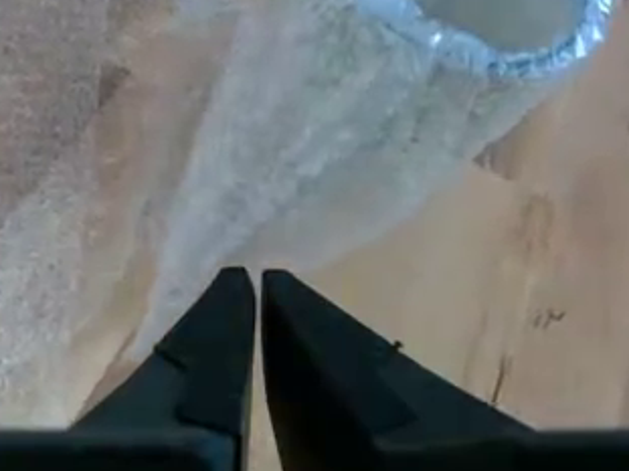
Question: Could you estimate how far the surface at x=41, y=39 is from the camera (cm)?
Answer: 29.4

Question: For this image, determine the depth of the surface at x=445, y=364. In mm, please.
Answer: 277

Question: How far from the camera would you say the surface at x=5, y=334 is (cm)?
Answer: 23.3

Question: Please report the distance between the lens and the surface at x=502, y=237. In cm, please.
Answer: 31.2

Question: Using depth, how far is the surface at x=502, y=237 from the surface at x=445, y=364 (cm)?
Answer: 6.9

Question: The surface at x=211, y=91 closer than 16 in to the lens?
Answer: yes

